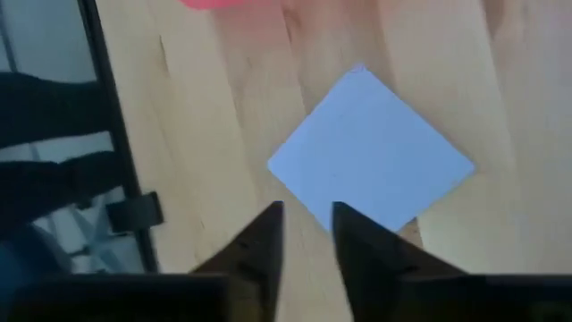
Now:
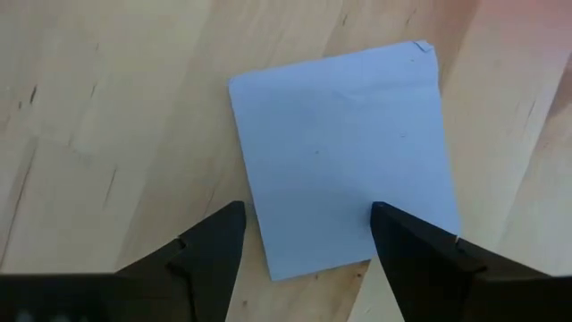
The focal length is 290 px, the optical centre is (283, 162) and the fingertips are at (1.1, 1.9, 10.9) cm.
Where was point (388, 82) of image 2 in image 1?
[352, 103]
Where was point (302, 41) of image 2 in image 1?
[290, 113]
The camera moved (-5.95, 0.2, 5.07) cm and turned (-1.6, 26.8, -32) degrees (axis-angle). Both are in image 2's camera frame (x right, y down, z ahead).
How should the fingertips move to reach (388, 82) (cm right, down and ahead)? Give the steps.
In image 1: (352, 103)
Lens distortion: small
Without the rotation = (352, 103) rotated by (1.6, -26.8, 32) degrees = (244, 104)
Disparity in x = 244 - 388 = -144 px
Pixels from centre = 244 - 283 = -39 px
Depth = (focal length × move right - pixels from centre × move ahead) / disparity = (290 × (-5.95) - (-39) × 5.07) / (-144) = (-1725.5 - (-197.73)) / (-144) = -1527.77 / (-144) = 10.6 cm
Right of the camera = (x - centre x) × depth / focal length = (388 - 283) × 10.6 / 290 = 3.8 cm
Down from the camera = (y - centre y) × depth / focal length = (82 - 162) × 10.6 / 290 = -2.9 cm
From the fingertips = (right, down, depth) - fingertips = (3.8, -2.9, 10.6) - (1.1, 1.9, 10.9) = (2.7, -4.8, -0.3) cm
Between the fingers? no
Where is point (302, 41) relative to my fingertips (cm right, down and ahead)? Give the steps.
In image 1: (290, 113)
Lens distortion: small
Without the rotation = (290, 113) rotated by (1.6, -26.8, 32) degrees = (184, 73)
Disparity in x = 184 - 302 = -118 px
Pixels from centre = 184 - 283 = -99 px
Depth = (focal length × move right - pixels from centre × move ahead) / disparity = (290 × (-5.95) - (-99) × 5.07) / (-118) = (-1725.5 - (-501.93)) / (-118) = -1223.57 / (-118) = 10.4 cm
Right of the camera = (x - centre x) × depth / focal length = (302 - 283) × 10.4 / 290 = 0.7 cm
Down from the camera = (y - centre y) × depth / focal length = (41 - 162) × 10.4 / 290 = -4.3 cm
From the fingertips = (right, down, depth) - fingertips = (0.7, -4.3, 10.4) - (1.1, 1.9, 10.9) = (-0.4, -6.2, -0.5) cm
Between the fingers? no
